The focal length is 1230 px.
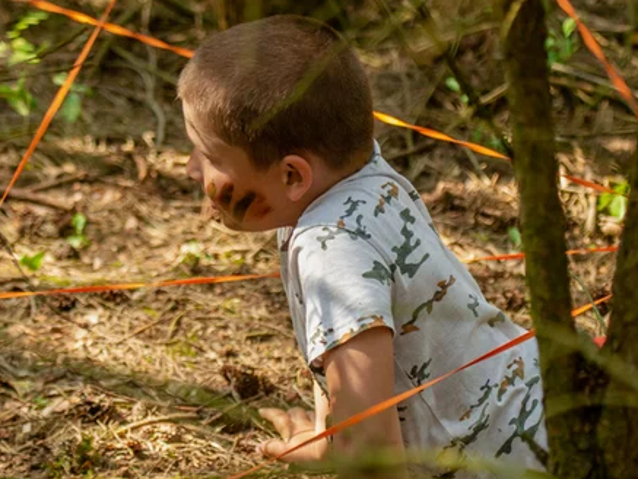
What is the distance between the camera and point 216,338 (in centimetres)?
307

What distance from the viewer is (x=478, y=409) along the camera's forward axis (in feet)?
7.15

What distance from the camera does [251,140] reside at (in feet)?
6.91

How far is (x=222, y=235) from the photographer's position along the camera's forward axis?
3.55m

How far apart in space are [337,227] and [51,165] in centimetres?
203

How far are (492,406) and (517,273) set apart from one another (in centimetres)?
110

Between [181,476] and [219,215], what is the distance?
610 millimetres

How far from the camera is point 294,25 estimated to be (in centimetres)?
220

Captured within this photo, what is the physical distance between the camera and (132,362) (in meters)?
2.93

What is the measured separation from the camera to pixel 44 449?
2.63 metres

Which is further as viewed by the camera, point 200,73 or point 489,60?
point 489,60

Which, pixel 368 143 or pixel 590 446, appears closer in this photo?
pixel 590 446

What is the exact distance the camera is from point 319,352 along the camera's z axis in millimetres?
1960

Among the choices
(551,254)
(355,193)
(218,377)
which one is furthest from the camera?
(218,377)

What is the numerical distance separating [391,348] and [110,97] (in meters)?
2.51

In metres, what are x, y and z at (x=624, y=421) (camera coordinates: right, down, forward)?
(0.34, 0.20, 1.36)

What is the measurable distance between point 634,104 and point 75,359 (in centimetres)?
189

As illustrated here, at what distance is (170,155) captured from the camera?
395 cm

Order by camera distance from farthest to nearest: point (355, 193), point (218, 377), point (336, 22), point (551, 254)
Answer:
point (336, 22), point (218, 377), point (355, 193), point (551, 254)

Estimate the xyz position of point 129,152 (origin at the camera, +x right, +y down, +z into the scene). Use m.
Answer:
(-0.61, -0.28, 3.95)

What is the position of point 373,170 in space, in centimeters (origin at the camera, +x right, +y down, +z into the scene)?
(10, -12, 221)

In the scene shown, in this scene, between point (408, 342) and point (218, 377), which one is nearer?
point (408, 342)

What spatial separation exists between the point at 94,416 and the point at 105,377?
118 mm
